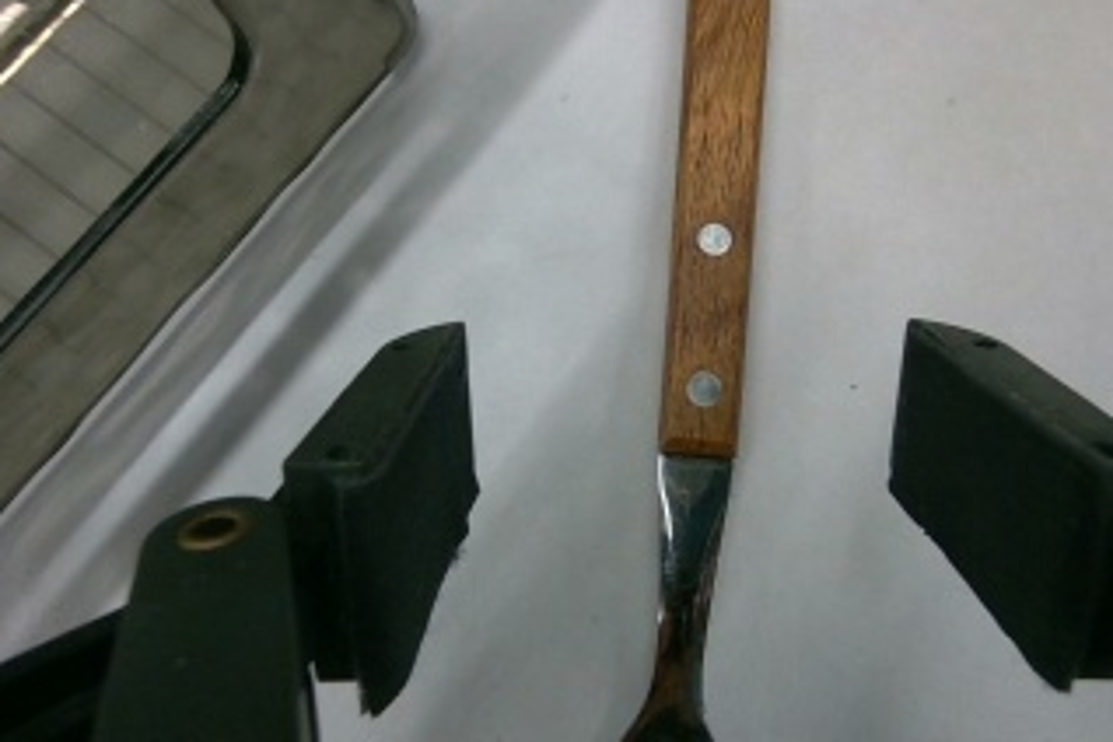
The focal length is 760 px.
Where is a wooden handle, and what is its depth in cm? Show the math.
Pixel: (712, 183)
Endpoints: (678, 204), (755, 210)
Apparent size = sqrt((755 - 678)^2 + (210 - 204)^2) = 77 px
Actual size: about 1.4 cm
Depth = focal length * actual size / apparent size = 760 * 1.4 / 77 = 13.8 cm
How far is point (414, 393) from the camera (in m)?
0.080
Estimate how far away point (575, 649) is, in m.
0.129
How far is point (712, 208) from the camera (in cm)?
13.6
